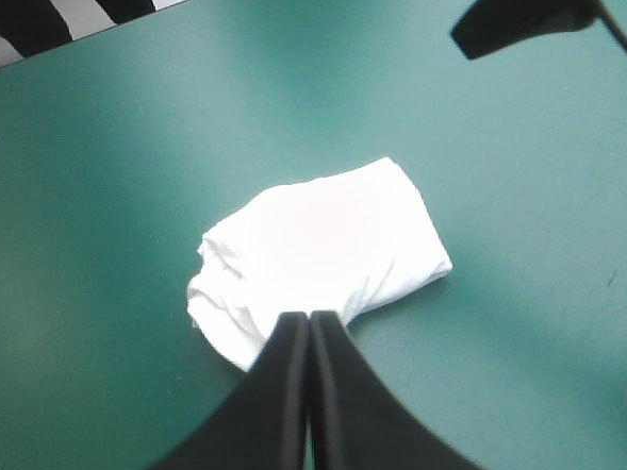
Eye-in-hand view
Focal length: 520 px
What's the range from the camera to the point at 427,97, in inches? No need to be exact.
I'd estimate 22 in.

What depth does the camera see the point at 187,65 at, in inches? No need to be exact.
The camera is 23 in from the point at 187,65.

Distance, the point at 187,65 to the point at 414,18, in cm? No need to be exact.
Best guess: 27 cm.

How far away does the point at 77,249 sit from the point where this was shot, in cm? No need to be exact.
50 cm or so.

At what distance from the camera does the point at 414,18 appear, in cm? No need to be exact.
It's roughly 60 cm from the lens.

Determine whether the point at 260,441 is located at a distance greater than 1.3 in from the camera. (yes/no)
Yes

